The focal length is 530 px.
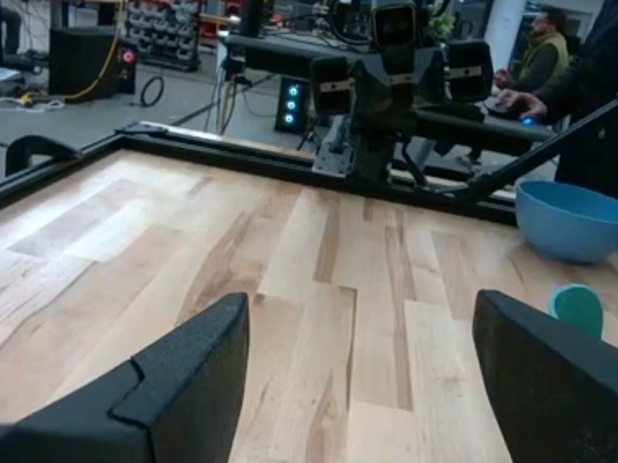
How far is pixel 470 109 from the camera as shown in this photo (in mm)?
1205

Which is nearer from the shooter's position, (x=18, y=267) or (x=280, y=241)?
(x=18, y=267)

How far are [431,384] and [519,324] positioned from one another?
31.5 cm

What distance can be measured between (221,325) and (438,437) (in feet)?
0.949

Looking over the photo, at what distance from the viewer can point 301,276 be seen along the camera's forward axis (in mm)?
501

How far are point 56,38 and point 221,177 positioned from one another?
418.7 centimetres

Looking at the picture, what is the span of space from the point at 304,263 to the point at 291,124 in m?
3.962

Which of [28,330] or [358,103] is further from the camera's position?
[358,103]

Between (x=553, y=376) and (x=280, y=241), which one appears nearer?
(x=553, y=376)

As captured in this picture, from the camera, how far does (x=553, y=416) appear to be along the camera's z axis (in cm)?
7.7

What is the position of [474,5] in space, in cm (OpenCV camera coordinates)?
(125.5, -171.8, 393.5)

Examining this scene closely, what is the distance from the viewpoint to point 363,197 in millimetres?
745

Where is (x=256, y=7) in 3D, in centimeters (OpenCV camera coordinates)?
(-12.4, -52.7, 122.5)

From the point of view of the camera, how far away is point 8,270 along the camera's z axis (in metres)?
0.428

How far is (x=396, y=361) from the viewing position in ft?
1.314

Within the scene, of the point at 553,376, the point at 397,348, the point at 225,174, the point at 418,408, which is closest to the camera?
the point at 553,376

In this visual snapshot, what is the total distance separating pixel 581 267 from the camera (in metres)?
0.637

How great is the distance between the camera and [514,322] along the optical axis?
0.089m

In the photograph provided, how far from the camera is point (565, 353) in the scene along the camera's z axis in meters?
0.076

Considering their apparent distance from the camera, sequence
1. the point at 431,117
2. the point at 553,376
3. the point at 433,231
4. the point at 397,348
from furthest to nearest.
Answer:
the point at 431,117 > the point at 433,231 > the point at 397,348 > the point at 553,376

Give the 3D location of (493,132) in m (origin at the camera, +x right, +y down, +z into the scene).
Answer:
(0.419, -0.225, 1.184)

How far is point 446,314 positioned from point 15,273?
0.368 metres

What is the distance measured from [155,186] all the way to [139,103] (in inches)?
170.53
